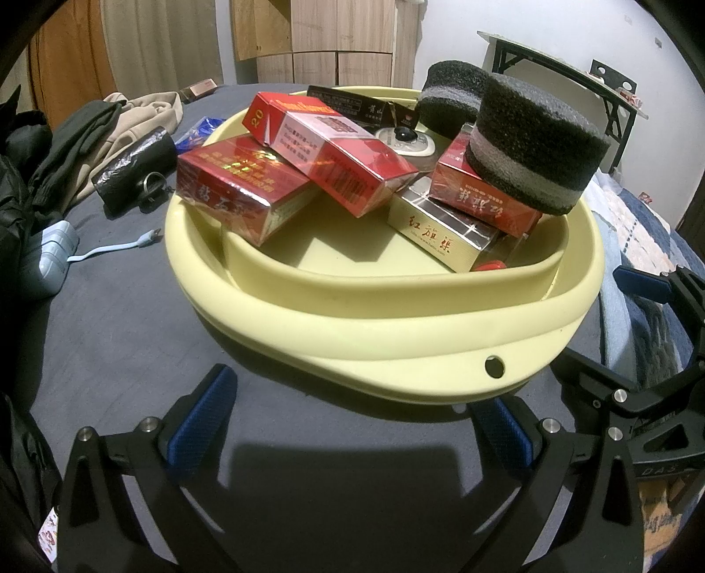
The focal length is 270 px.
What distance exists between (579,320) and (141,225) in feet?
0.905

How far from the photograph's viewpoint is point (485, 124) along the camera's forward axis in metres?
0.095

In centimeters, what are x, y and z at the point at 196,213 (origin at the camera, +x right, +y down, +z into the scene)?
(-7.6, -3.8, 11.5)

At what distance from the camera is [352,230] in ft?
0.517

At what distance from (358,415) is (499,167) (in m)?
0.124

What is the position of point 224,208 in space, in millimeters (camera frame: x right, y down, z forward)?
(-54, -35, 103)

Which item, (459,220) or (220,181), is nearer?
(220,181)

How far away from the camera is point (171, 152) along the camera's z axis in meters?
0.182

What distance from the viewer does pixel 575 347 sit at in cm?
12.3

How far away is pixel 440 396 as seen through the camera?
0.067 meters

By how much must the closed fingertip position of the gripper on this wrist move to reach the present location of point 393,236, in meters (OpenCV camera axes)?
(0.025, -0.067, 0.026)

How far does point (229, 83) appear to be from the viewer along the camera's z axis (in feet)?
4.471

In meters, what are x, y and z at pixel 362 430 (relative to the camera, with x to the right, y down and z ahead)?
(0.004, 0.057, 0.102)

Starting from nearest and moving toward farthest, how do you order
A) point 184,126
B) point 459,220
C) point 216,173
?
1. point 216,173
2. point 459,220
3. point 184,126

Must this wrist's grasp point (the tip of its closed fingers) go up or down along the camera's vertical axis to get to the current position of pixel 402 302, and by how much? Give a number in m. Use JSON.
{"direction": "up", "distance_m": 0.031}

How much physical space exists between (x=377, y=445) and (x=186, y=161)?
0.478ft

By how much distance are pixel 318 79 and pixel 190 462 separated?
1.884 metres

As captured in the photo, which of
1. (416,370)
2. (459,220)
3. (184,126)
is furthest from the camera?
(184,126)

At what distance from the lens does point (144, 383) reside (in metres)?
0.103

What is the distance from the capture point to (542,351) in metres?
0.072

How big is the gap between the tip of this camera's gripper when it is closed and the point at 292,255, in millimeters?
64

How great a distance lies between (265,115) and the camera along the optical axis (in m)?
0.112

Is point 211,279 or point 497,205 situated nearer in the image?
point 211,279

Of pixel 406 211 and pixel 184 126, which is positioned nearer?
pixel 406 211

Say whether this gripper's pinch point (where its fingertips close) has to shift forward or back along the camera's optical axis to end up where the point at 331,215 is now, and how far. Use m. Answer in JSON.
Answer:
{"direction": "forward", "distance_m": 0.033}

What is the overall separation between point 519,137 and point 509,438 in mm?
115

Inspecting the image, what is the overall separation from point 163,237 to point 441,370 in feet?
0.628
